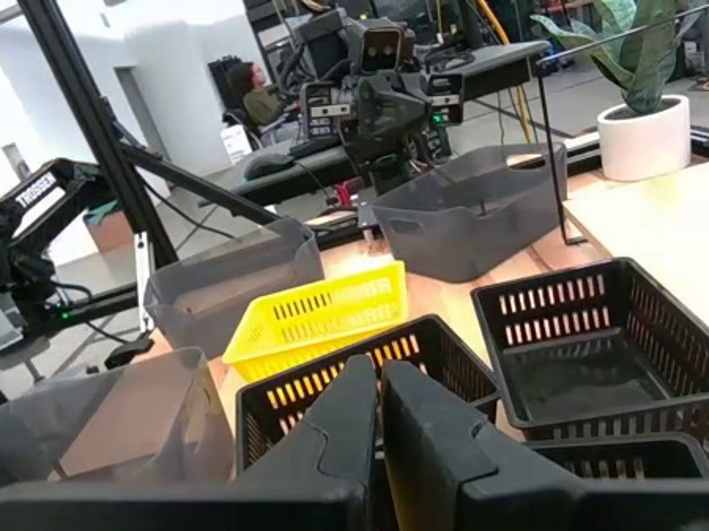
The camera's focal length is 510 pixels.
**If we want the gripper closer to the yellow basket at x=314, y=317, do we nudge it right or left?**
left

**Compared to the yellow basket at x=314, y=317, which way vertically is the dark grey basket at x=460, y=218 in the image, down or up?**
up

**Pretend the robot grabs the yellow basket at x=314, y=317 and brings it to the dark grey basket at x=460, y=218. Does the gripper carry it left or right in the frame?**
right

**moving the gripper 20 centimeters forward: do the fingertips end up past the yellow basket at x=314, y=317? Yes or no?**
no

